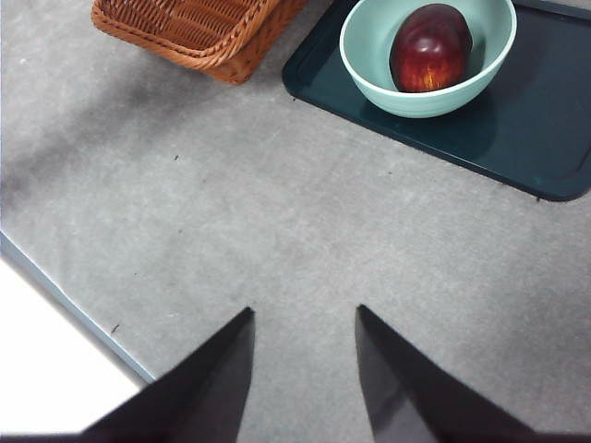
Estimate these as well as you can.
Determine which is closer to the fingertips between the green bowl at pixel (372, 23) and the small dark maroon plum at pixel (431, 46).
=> The small dark maroon plum
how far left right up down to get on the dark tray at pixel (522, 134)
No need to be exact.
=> Right: 16 centimeters, up: 2 centimeters
